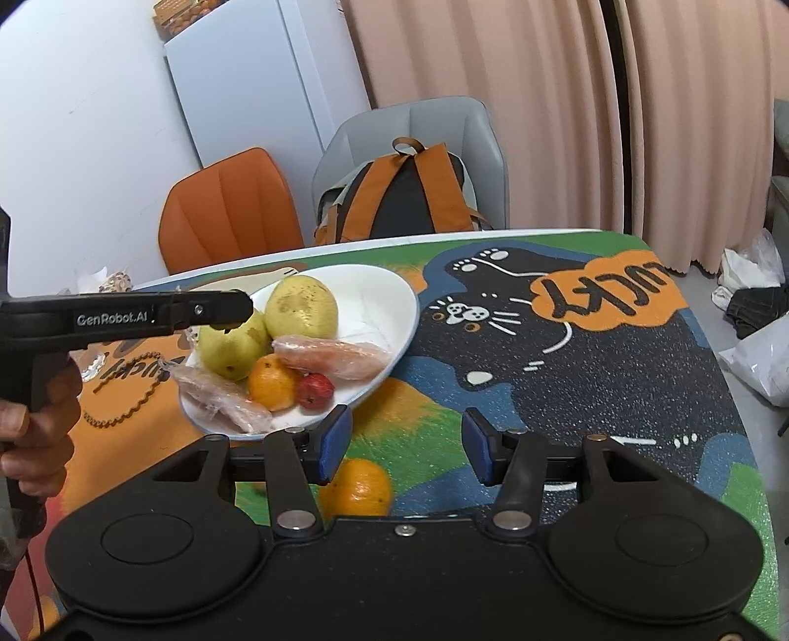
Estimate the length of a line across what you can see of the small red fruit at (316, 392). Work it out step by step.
Physical span ≈ 2.5 cm
Endpoints: (297, 392), (334, 392)
Span in the image = 334 − 297 = 37 px
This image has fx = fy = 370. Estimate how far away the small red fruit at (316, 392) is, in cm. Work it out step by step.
Depth = focal length × physical span ÷ span in the image = 370 × 2.5 ÷ 37 = 25.0 cm
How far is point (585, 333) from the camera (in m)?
0.26
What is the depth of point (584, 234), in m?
0.38
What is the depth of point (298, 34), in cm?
77.9
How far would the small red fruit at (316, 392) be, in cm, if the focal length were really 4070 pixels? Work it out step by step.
Depth = focal length × physical span ÷ span in the image = 4070 × 2.5 ÷ 37 = 275.0 cm
